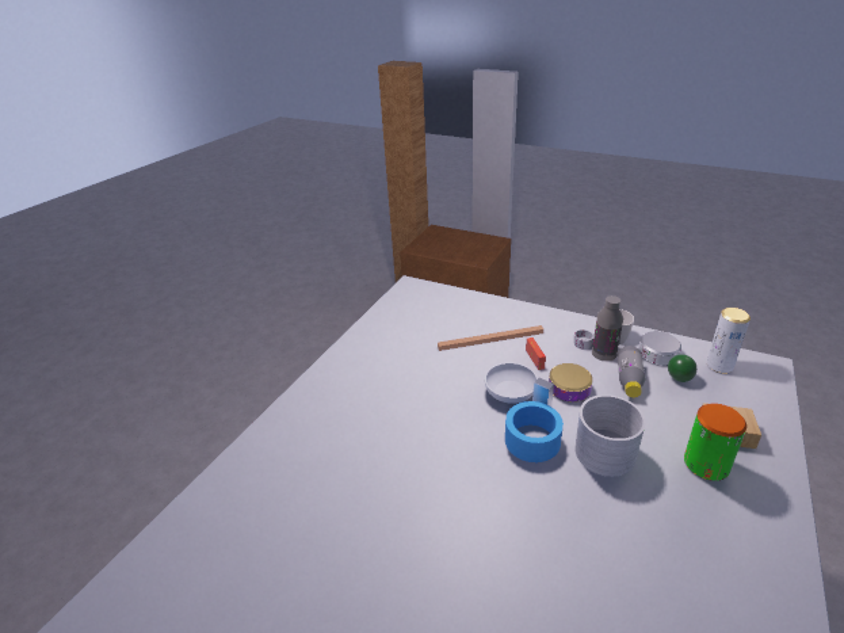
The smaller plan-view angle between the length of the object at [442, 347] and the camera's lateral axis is 12°.
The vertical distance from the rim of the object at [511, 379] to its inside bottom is 29 millimetres.
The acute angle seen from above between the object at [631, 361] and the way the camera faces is 16°.
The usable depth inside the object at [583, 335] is 19 millimetres.
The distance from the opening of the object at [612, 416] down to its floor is 79 millimetres.
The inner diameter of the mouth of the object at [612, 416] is 98 millimetres.
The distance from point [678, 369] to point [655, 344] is 89 millimetres.
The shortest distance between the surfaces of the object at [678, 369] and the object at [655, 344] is 13 millimetres.
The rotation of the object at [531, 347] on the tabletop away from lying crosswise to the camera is 77°.
